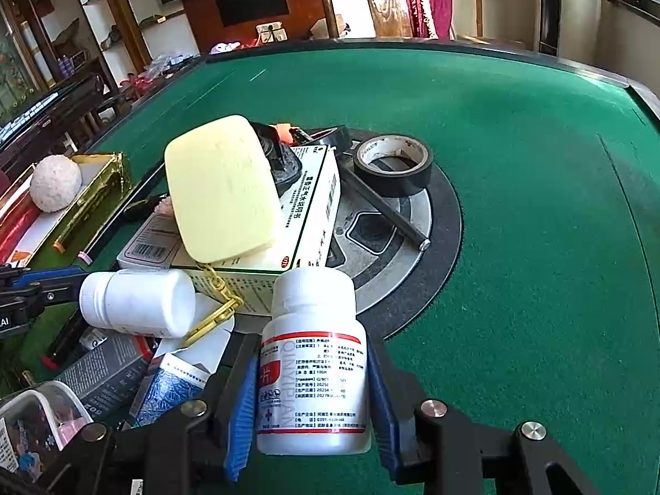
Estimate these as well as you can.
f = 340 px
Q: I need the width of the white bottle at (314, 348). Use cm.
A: 3
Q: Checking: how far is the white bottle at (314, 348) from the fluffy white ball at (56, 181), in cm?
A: 36
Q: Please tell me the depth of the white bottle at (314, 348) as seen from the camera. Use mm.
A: 95
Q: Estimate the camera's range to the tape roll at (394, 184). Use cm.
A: 22
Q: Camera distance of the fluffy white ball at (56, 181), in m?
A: 0.29
